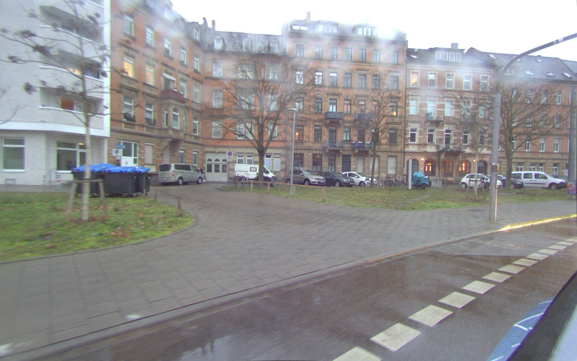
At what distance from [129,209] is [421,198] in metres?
14.9

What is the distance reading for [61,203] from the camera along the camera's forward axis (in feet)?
37.2

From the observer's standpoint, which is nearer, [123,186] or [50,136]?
[123,186]

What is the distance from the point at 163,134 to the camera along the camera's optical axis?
30.3 metres

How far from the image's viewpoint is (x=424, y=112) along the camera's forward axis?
132 ft

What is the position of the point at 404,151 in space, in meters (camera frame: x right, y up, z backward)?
(16.04, 3.29, -39.96)

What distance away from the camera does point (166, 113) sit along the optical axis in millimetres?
32055

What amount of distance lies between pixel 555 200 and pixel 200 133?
33.1m

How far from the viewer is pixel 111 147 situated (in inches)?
991

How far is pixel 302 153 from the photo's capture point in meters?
38.7

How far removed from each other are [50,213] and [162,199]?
5.21 meters

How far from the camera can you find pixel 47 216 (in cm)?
830

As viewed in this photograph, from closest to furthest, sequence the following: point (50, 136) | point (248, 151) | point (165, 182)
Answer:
1. point (50, 136)
2. point (165, 182)
3. point (248, 151)

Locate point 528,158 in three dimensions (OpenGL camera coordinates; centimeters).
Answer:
(3449, 250, -4215)

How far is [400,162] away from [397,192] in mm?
21684

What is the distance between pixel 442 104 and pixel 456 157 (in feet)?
23.7

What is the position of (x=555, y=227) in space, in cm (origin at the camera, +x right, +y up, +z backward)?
(836, -150, -919)

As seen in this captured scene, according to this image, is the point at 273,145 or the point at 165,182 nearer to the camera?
the point at 165,182

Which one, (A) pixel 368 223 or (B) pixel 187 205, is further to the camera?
(B) pixel 187 205

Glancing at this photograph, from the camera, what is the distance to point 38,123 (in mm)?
21119

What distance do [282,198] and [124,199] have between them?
7076 millimetres

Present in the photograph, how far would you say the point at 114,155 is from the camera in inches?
944

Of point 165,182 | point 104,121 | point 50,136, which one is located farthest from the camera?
point 165,182
